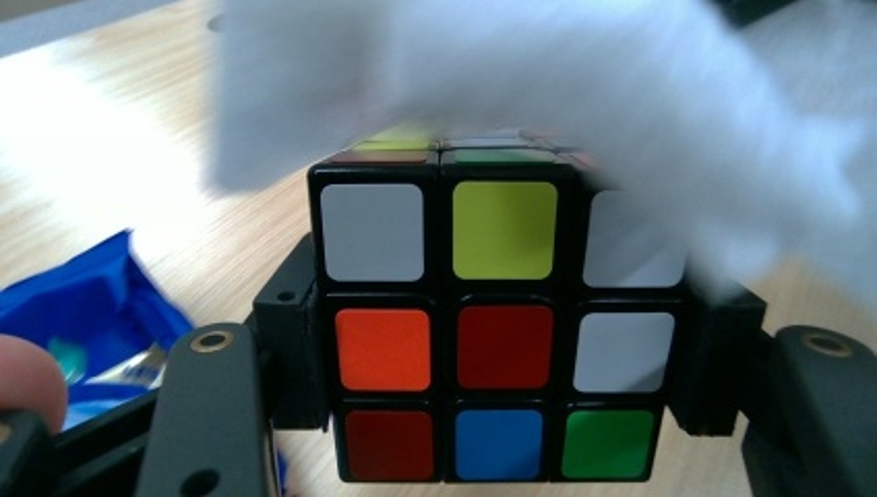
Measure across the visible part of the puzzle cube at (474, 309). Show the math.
True size ≈ 6.4 cm
Opposite edges: (318, 314), (699, 303)
Size in pixels = sqrt((699 - 318)^2 + (314 - 303)^2) = 381 px
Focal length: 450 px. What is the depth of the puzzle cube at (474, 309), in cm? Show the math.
Distance from the camera = focal length * true size / size in pixels = 450 * 6.4 / 381 = 7.6 cm
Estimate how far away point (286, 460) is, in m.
0.157
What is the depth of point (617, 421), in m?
0.079
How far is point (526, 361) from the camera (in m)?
0.077
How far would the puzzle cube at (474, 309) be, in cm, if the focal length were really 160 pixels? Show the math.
Distance from the camera = focal length * true size / size in pixels = 160 * 6.4 / 381 = 2.7 cm
